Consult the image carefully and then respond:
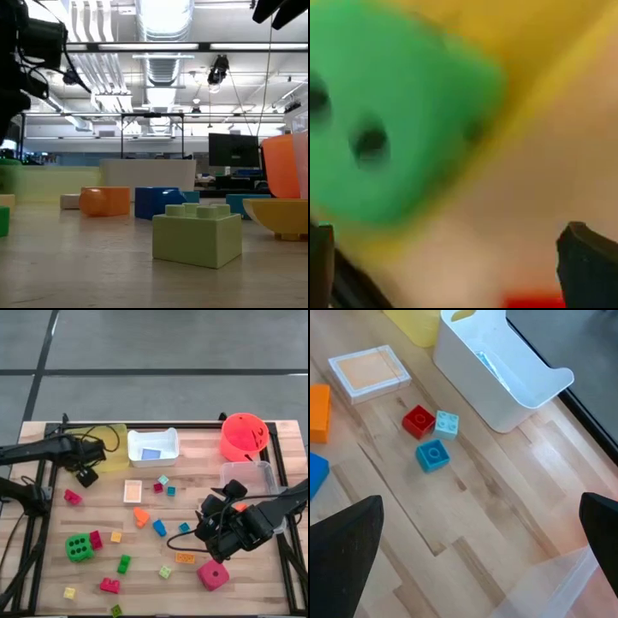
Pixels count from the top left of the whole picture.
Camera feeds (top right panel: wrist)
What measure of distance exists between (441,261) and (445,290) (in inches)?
0.71

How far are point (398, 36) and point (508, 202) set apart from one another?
4.25 inches

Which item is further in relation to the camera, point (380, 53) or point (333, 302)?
point (333, 302)

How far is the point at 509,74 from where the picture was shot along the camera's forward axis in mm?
209

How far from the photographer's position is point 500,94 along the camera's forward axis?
211 mm

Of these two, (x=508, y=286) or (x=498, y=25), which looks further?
(x=508, y=286)

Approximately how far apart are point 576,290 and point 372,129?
0.095 metres

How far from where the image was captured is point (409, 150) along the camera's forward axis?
156 millimetres

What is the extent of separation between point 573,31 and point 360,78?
103 millimetres

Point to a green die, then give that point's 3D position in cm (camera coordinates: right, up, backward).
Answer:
[363, 113], at (-3.9, 1.5, -15.6)

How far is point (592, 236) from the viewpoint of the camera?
0.102m

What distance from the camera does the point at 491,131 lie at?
0.709 ft

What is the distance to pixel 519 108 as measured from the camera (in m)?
0.211

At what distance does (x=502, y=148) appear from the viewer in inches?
8.52

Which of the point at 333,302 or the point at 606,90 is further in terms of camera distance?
the point at 333,302

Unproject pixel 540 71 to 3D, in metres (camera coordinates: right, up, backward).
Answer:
(0.035, 0.039, -0.206)

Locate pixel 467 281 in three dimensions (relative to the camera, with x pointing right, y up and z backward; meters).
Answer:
(0.001, -0.072, -0.234)

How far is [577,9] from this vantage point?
0.197 meters
